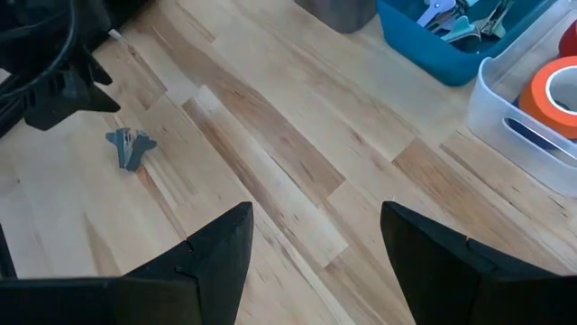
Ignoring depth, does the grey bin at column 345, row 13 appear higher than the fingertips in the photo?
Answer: Yes.
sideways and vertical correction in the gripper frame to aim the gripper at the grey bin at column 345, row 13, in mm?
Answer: 47 millimetres to the right, 97 millimetres up.
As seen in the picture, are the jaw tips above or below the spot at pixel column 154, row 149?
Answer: Below.
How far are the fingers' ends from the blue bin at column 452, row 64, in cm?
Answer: About 23.4 centimetres.
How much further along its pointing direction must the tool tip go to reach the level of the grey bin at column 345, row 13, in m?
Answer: About 0.270 metres.
